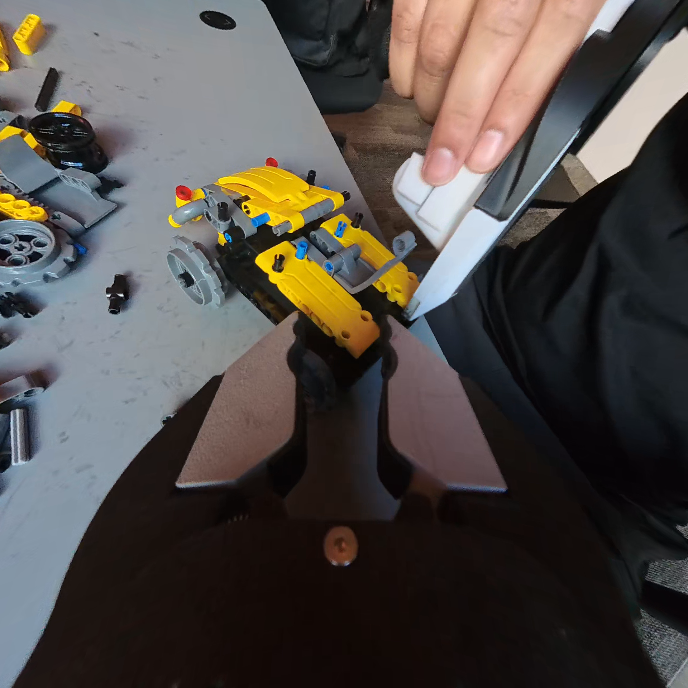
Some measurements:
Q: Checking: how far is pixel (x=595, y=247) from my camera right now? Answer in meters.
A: Approx. 0.248 m.
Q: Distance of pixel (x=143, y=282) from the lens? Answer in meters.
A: Approx. 0.167 m.
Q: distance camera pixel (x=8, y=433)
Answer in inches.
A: Approx. 4.9 in.
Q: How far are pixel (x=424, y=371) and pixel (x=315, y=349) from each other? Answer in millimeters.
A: Approx. 62 mm.
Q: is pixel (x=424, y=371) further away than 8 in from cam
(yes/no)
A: No.
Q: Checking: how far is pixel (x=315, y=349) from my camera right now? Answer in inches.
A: Approx. 5.6 in.
